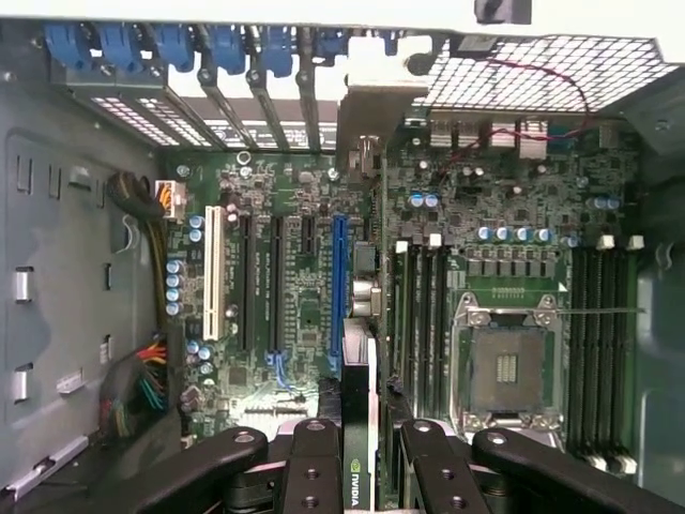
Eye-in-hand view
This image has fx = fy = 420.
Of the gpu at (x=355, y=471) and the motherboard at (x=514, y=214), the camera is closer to the gpu.
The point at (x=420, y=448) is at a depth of 9.6 centimeters.
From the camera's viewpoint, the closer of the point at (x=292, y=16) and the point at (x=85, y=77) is the point at (x=292, y=16).
